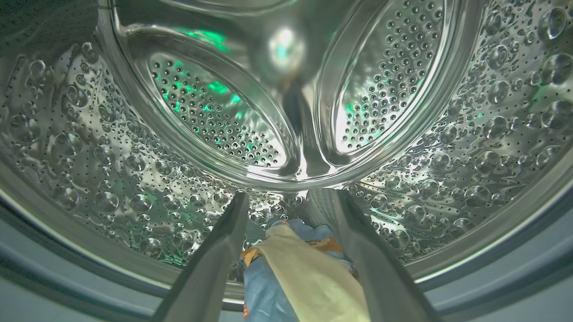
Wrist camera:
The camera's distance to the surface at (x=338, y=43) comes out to 11.2 in.
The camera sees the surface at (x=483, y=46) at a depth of 8.7 in.
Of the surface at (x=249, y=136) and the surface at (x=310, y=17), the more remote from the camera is the surface at (x=249, y=136).
